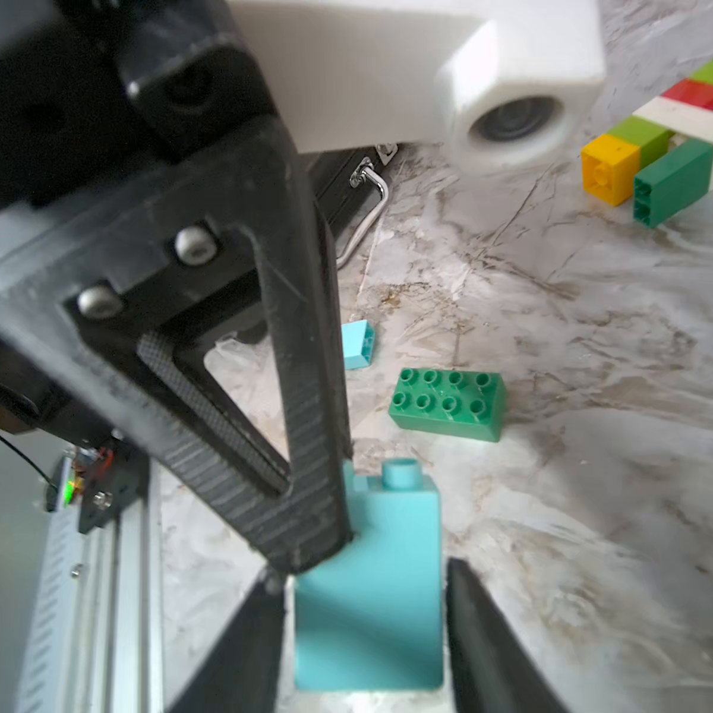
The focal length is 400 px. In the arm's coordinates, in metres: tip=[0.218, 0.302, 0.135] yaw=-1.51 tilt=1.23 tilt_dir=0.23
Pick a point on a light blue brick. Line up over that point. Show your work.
Light blue brick: pixel (369, 600)
Spot straight below the gripper: (369, 582)
Error right in the picture ~ 0.005 m
Error up in the picture ~ -0.006 m
Picture right, in the arm's axes = (cos(yaw), sin(yaw)) = (cos(-1.51), sin(-1.51)) = (0.061, -0.998)
Picture up, in the arm's axes = (-sin(yaw), cos(yaw)) = (0.998, 0.061)
Move = error right * picture right + error up * picture up = 0.005 * (0.061, -0.998) + (-0.006) * (0.998, 0.061) = (-0.006, -0.005) m
Target = tip + move = (0.218, 0.302) + (-0.006, -0.005) = (0.212, 0.297) m
Length of the move = sqrt((-0.006)**2 + (-0.005)**2) = 0.008 m
Already lined up (within 0.02 m)? 0.008 < 0.02, so yes
